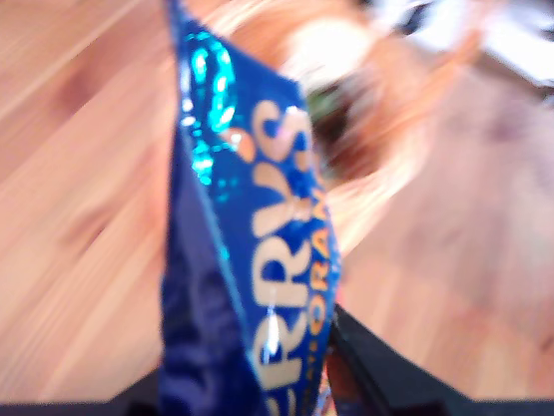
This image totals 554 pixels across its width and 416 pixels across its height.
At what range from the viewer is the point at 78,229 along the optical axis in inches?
14.16

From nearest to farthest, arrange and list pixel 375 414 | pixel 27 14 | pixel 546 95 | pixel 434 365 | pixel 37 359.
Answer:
pixel 375 414
pixel 37 359
pixel 434 365
pixel 27 14
pixel 546 95

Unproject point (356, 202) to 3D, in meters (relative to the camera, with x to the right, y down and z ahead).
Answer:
(0.050, -0.004, 0.285)

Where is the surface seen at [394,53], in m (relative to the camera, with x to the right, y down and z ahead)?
(0.096, -0.126, 0.375)

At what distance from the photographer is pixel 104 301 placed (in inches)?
13.21

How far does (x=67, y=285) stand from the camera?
33.6 cm

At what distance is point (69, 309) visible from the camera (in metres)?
0.328

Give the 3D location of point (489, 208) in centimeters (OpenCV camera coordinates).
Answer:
(21.4, 0.1, 46.1)

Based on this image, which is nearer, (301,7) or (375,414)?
(375,414)

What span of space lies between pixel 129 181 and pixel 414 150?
0.237 metres

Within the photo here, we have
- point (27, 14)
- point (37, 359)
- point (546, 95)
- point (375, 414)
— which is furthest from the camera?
point (546, 95)

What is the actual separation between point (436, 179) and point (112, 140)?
0.320 meters

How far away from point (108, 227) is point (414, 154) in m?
0.243

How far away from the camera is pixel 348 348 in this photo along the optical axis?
100mm

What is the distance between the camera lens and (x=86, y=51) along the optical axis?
0.457 meters

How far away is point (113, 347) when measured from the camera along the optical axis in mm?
320

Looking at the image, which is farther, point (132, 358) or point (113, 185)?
point (113, 185)

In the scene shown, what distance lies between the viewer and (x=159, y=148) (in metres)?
0.416

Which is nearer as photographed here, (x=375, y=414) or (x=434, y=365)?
(x=375, y=414)

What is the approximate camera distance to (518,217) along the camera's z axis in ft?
1.518

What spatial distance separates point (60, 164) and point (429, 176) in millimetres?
352

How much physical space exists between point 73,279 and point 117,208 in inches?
2.68

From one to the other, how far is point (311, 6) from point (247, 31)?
63 mm
